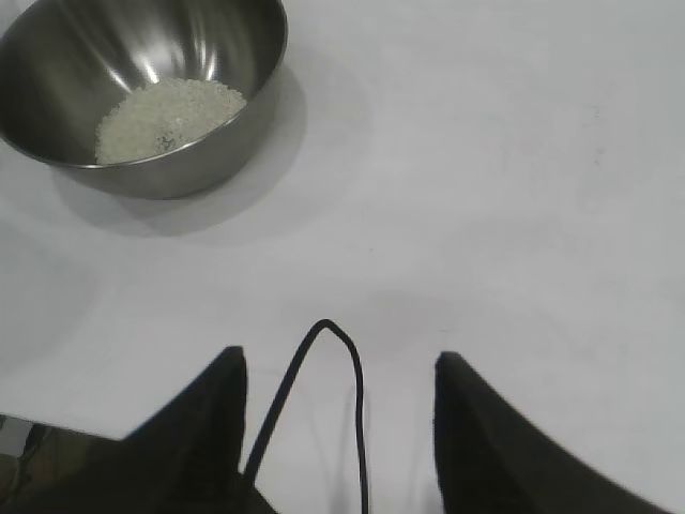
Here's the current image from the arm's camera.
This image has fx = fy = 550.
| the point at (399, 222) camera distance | 36.6 centimeters |
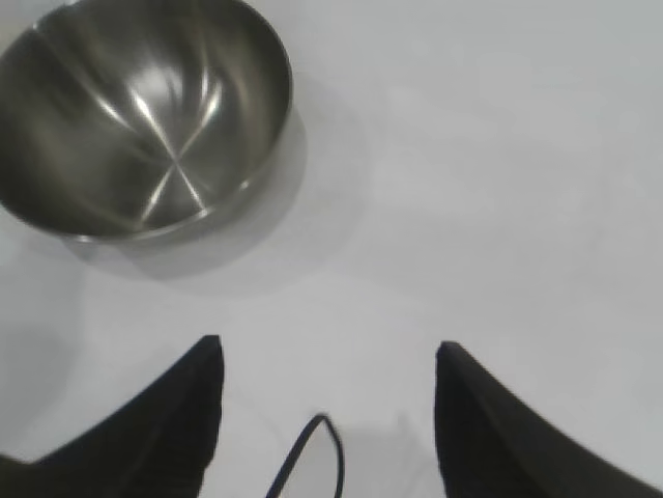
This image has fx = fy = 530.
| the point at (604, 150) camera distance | 40.0 centimeters |
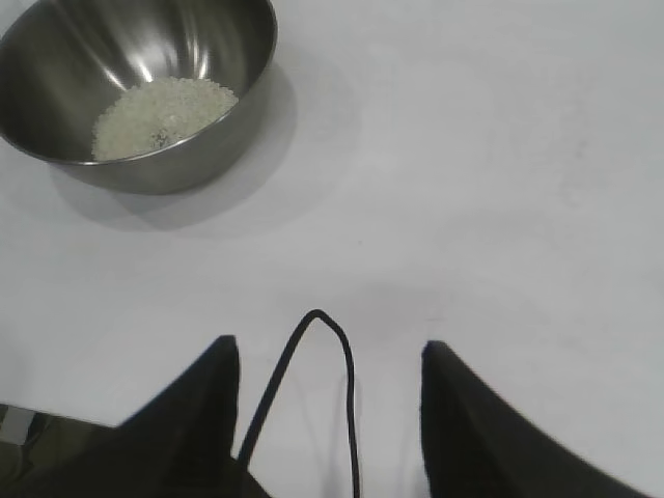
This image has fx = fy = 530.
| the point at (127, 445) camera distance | 7.7 centimeters |
